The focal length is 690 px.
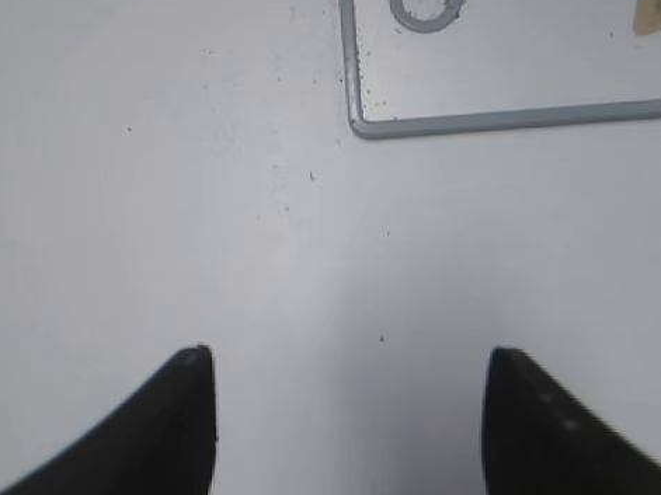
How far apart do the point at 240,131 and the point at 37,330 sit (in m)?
0.158

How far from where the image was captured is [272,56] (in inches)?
15.38

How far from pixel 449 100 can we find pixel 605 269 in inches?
4.82

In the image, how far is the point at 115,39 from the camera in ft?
1.314

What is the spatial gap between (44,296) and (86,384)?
0.055 metres

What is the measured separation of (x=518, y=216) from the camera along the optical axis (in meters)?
0.370

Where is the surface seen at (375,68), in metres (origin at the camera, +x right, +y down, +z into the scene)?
(0.025, -0.100, 0.381)

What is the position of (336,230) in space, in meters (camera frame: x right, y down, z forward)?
(0.003, -0.009, 0.379)

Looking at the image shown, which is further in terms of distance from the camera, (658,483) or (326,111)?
(326,111)

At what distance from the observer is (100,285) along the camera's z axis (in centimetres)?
38.9

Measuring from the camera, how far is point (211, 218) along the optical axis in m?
0.387

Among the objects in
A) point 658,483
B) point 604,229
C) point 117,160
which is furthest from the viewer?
point 117,160

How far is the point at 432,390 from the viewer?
1.204 ft

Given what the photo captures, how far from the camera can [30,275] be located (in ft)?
1.289

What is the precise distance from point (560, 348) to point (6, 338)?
30.2 centimetres

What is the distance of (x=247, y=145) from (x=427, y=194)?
0.105 m

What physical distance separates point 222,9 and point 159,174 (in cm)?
10.3

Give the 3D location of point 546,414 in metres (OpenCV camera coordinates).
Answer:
(0.029, 0.023, 0.094)

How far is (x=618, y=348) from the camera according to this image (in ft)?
1.180

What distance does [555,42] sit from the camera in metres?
0.372

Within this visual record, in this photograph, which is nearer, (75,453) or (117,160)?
(75,453)

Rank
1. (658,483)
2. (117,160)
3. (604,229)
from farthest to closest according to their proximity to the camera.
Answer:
(117,160), (604,229), (658,483)

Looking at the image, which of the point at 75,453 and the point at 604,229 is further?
the point at 604,229
